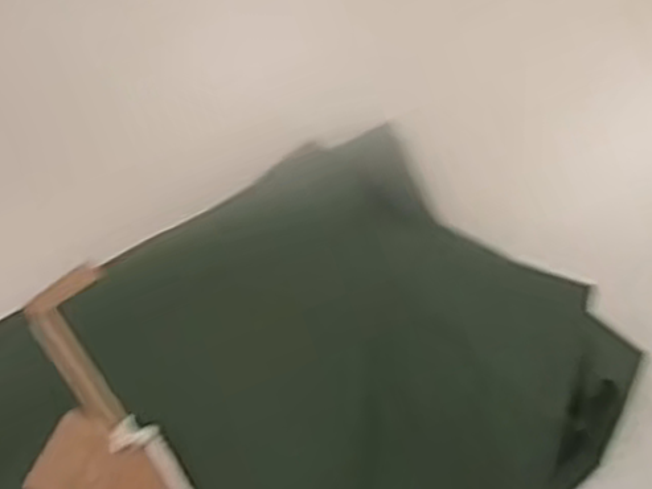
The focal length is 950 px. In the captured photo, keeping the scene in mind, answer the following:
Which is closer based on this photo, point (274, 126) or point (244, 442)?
point (244, 442)

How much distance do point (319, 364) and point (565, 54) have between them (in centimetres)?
39.5

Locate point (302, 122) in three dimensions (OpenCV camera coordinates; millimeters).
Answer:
(-21, -113, 867)

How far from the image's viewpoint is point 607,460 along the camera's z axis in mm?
676

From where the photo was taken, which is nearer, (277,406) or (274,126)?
(277,406)

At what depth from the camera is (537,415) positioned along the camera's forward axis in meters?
0.652

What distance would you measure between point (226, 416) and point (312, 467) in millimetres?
68

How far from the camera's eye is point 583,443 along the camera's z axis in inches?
25.88

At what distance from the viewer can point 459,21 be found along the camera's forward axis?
2.889 ft

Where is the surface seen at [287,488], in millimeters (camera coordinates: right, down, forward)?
(-25, 162, 648)

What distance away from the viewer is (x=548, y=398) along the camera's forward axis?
65.4cm

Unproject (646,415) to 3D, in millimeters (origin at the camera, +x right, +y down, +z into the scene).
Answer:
(234, 124, 694)

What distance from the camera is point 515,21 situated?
2.872ft

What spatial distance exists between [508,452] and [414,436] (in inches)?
2.51

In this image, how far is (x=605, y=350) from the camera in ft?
2.251

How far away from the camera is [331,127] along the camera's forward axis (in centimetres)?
87.3

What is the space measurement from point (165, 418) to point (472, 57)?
1.444 ft

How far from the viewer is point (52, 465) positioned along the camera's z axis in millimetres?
655

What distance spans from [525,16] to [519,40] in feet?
0.077

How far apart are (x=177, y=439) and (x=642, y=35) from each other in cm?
54.4
